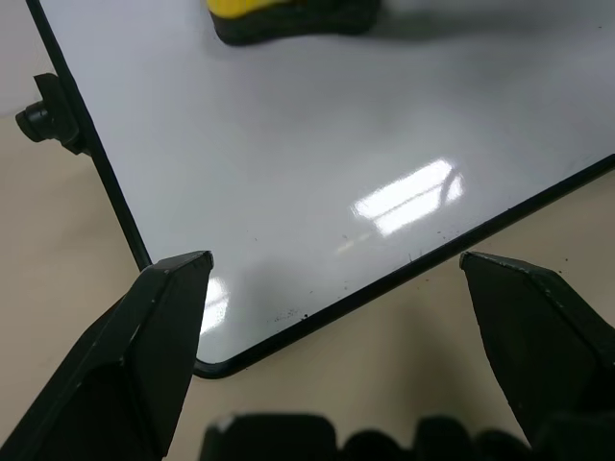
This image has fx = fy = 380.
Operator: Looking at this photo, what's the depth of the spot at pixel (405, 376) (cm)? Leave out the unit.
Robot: 11.7
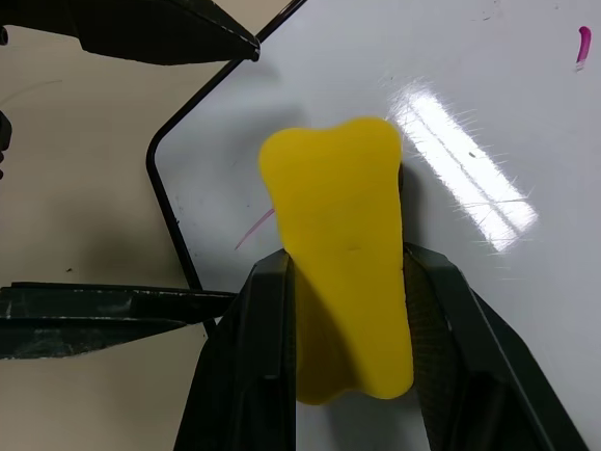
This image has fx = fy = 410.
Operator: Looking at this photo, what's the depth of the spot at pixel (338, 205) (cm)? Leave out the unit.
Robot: 9.5
